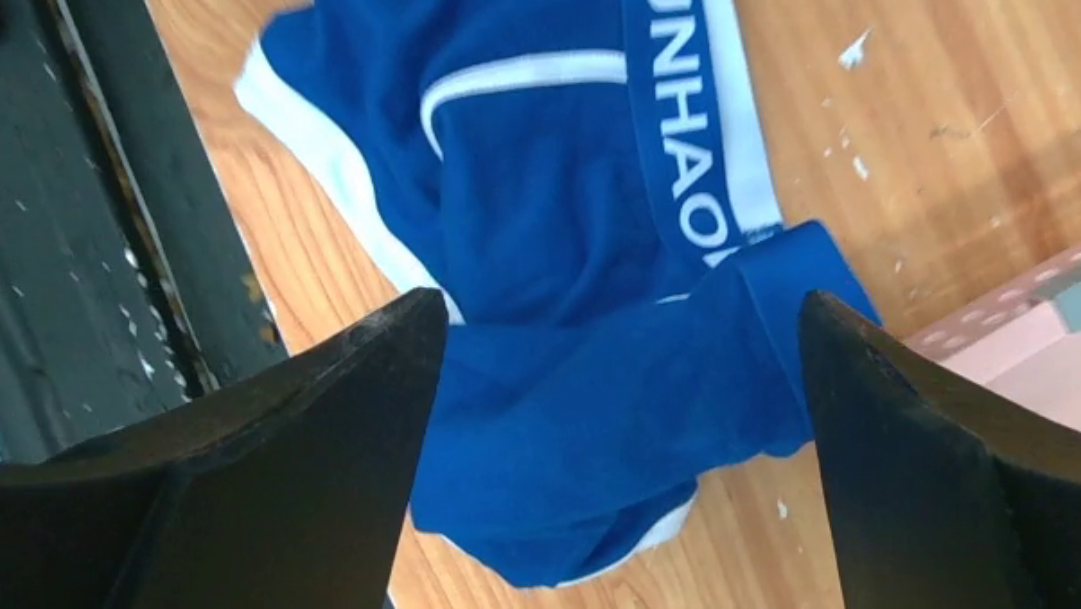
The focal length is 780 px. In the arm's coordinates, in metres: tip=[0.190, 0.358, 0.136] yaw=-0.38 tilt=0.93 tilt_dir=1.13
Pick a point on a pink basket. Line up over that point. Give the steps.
Pink basket: pixel (1047, 338)
Going straight down, the gripper lands at: (612, 287)
Offset right in the image: about 0.110 m
Offset up in the image: about -0.011 m
Image right, in the arm's axes = (cos(yaw), sin(yaw)) = (cos(-0.38), sin(-0.38)) = (0.929, -0.371)
Image up, in the arm's axes = (-sin(yaw), cos(yaw)) = (0.371, 0.929)
Move = offset right * image right + offset up * image up = 0.110 * (0.929, -0.371) + (-0.011) * (0.371, 0.929) = (0.098, -0.051) m
New position = tip + move = (0.190, 0.358) + (0.098, -0.051) = (0.288, 0.307) m
Length of the move = sqrt(0.098^2 + (-0.051)^2) = 0.110 m
Lined up before the move (within 0.02 m)? 0.110 >= 0.02, so no
